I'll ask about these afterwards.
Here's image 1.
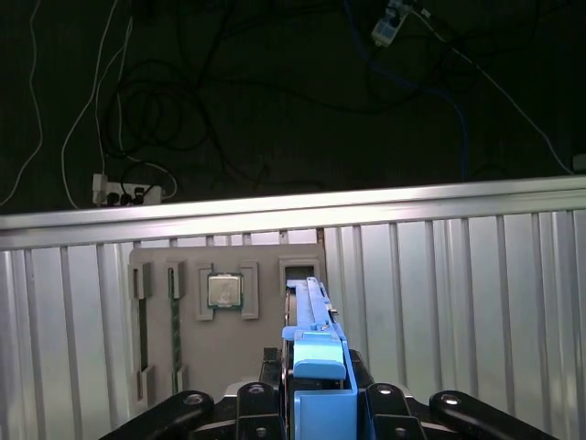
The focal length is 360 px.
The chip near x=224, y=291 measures 35 mm across.
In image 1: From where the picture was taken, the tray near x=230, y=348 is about 385 mm away.
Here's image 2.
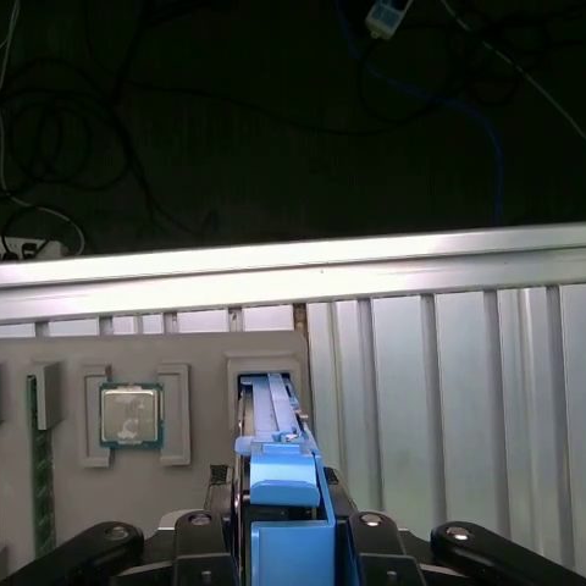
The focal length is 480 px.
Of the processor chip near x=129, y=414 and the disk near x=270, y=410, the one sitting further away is the processor chip.
